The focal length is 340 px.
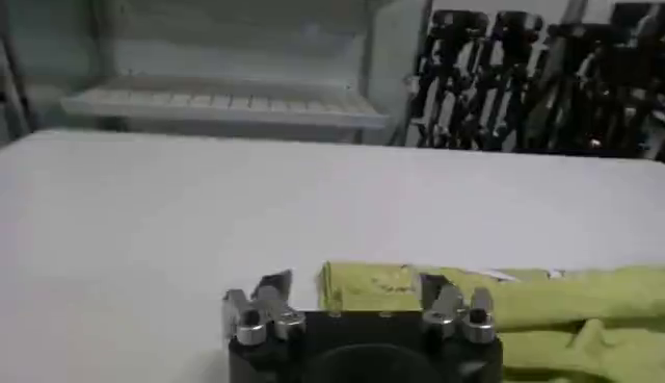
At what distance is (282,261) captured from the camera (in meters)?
0.308

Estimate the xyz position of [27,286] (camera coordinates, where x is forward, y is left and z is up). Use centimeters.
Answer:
(25.2, 22.7, -6.7)

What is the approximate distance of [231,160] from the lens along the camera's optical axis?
0.500 m

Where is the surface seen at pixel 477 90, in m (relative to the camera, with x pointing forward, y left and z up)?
(1.232, -0.519, 0.381)

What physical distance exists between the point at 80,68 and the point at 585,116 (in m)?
1.758

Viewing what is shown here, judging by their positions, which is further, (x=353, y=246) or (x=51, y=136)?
(x=51, y=136)

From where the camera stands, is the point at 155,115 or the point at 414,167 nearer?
the point at 414,167

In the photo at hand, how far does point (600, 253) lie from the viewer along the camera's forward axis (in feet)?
1.237

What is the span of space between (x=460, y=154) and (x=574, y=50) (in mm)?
1041

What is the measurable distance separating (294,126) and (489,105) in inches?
29.97

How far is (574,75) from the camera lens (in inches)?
51.11

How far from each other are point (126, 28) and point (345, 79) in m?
0.782

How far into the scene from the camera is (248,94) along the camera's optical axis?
1.131 m

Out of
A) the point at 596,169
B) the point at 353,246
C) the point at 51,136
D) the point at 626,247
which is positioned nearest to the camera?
the point at 353,246

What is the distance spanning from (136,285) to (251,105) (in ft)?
2.776

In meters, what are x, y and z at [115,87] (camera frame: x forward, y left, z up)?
(1.044, 0.668, 0.330)

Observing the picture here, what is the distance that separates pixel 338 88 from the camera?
1362 millimetres

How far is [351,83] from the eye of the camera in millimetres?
1370

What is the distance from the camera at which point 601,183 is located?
582 millimetres

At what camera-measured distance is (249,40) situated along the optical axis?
1.232 m

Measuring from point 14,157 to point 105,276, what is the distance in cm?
30.2

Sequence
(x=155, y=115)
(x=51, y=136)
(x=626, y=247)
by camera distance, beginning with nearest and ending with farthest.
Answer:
(x=626, y=247) < (x=51, y=136) < (x=155, y=115)
